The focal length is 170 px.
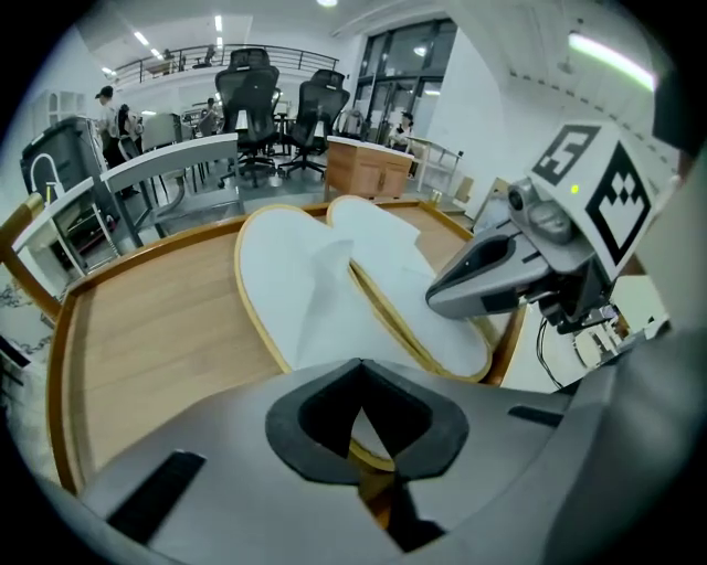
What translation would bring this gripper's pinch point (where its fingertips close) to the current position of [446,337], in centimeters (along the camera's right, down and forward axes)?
(7.3, -0.2, 3.0)

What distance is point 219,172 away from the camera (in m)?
1.469

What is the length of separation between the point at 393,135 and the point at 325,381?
3690mm

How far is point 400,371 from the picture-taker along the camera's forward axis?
0.282 ft

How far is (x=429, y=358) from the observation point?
12.5cm

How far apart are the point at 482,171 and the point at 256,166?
11.456 feet

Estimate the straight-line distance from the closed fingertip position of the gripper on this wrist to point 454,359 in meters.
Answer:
0.079

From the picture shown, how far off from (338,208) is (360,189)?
3.508 ft

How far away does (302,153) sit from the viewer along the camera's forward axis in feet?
5.082

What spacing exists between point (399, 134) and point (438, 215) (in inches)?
129.44

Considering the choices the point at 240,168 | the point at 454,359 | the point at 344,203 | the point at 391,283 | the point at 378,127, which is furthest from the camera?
the point at 378,127

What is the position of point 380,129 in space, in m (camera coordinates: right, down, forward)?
(0.601, -4.131, 3.606)

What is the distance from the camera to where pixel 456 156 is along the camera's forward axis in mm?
2245

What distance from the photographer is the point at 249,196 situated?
110.0 centimetres

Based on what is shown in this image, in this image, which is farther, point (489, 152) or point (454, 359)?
point (489, 152)

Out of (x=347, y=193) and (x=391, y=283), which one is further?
(x=347, y=193)

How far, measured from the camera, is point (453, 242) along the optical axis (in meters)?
0.285

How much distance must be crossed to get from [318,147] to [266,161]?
2.638ft

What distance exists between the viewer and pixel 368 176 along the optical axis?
3.553ft

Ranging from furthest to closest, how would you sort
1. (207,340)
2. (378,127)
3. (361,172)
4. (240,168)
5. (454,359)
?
(378,127) > (240,168) > (361,172) > (454,359) > (207,340)

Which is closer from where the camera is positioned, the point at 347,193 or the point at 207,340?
the point at 207,340

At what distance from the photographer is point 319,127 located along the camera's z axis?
126.5 centimetres

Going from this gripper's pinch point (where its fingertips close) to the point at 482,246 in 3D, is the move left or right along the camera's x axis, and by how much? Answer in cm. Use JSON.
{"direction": "right", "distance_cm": 11.5}

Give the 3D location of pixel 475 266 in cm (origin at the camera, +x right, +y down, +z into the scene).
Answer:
(11.9, -1.5, 14.9)

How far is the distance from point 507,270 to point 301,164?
7.112 ft

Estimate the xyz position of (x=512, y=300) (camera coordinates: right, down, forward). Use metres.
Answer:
(0.115, 0.015, 0.099)
